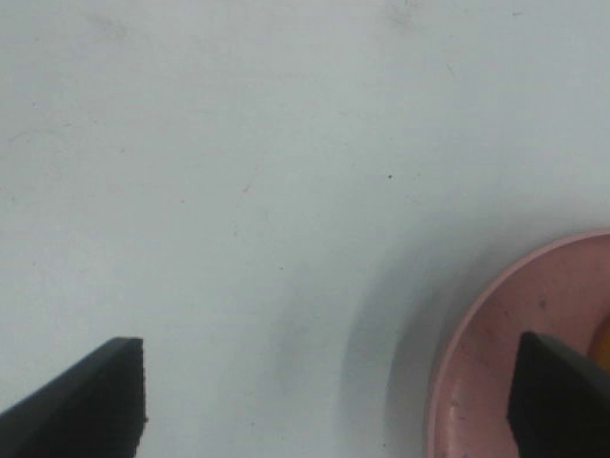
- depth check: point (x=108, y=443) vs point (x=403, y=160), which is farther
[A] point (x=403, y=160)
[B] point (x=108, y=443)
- [A]
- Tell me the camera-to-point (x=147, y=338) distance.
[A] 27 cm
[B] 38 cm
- [A]
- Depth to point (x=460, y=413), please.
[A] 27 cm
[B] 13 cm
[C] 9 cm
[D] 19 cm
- [A]
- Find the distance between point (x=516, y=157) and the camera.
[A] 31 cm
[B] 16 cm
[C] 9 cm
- [A]
